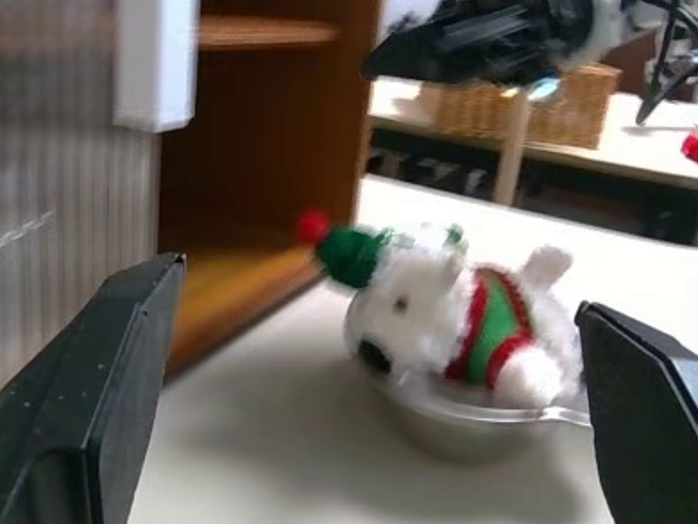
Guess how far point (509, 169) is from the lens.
Close to 39.6 inches.
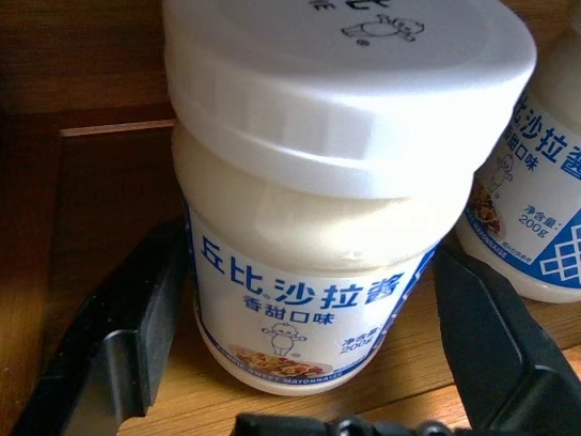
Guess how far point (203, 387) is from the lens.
Close to 4.5 inches.
